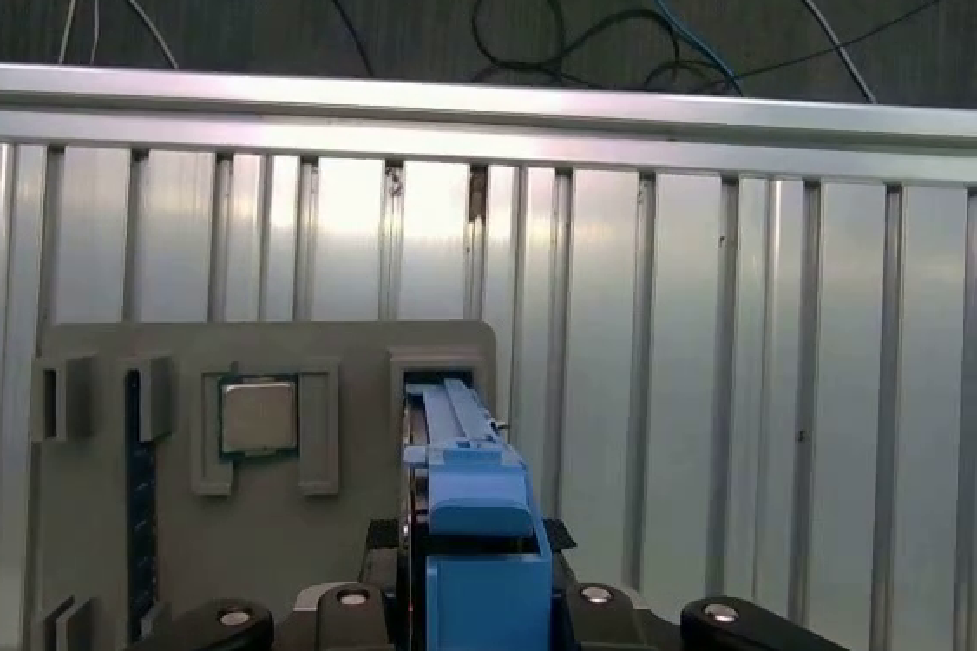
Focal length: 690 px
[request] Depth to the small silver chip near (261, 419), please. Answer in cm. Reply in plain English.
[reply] The distance from the camera to the small silver chip near (261, 419) is 30.4 centimetres.
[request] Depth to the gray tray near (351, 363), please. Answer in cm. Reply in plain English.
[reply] The distance from the camera to the gray tray near (351, 363) is 31.2 centimetres.
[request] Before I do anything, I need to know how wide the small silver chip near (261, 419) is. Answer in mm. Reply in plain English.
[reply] The small silver chip near (261, 419) measures 32 millimetres across.
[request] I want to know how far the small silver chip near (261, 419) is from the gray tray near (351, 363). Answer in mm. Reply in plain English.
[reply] Going straight from the small silver chip near (261, 419) to the gray tray near (351, 363) covers 46 millimetres.
